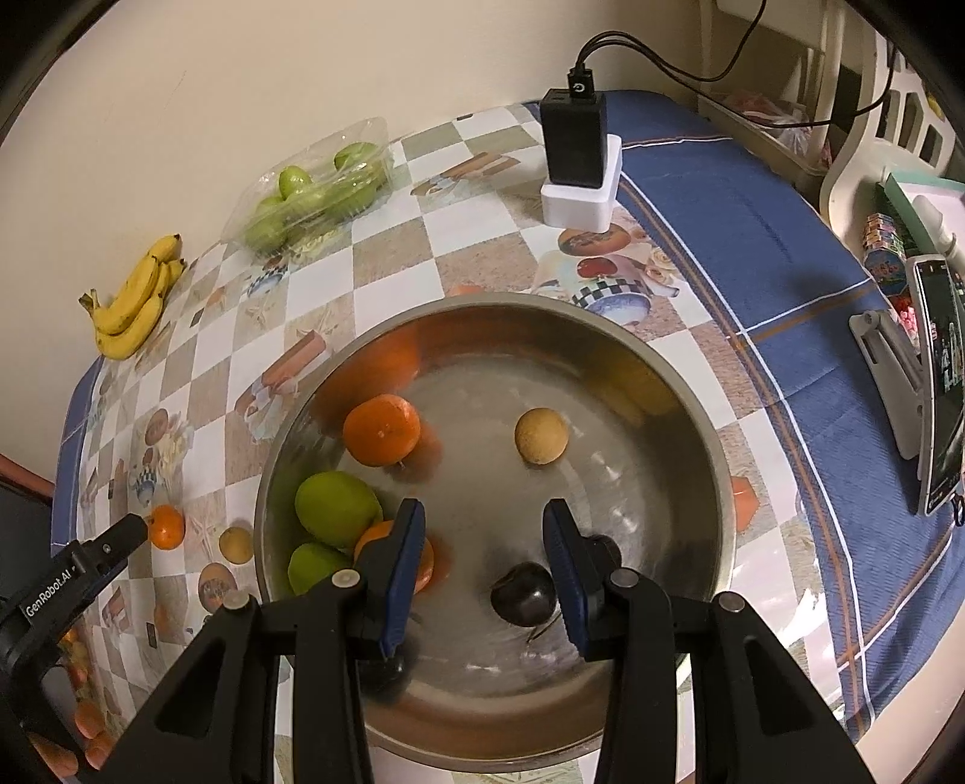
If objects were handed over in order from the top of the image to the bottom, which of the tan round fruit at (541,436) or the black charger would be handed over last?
the tan round fruit

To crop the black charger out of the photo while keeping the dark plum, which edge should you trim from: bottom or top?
top

